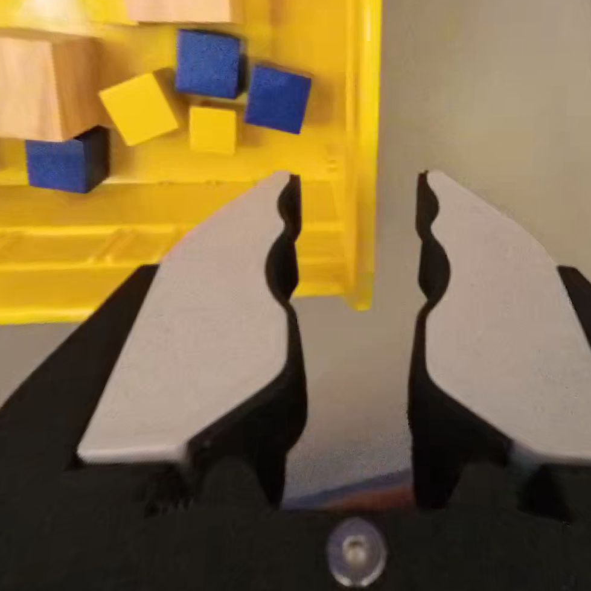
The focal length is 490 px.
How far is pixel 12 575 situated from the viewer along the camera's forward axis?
6.1 centimetres

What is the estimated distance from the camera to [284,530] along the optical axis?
0.056 metres

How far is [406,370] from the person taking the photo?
0.982 feet

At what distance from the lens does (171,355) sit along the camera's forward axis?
0.265 feet

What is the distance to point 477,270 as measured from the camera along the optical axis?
0.291 ft

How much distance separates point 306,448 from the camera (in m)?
0.335

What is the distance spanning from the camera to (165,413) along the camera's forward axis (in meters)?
0.073

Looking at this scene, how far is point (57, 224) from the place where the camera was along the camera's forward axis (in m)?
0.213

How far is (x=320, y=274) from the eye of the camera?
0.567ft
